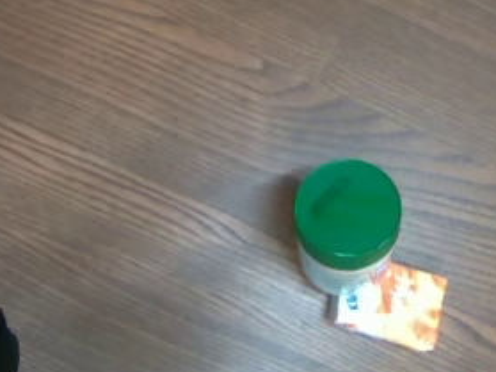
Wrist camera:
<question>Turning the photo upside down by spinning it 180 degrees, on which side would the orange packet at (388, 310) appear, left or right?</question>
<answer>Left.</answer>
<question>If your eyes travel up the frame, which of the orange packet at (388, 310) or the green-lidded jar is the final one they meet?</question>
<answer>The green-lidded jar.</answer>
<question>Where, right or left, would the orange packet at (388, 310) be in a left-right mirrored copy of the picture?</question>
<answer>Left.</answer>
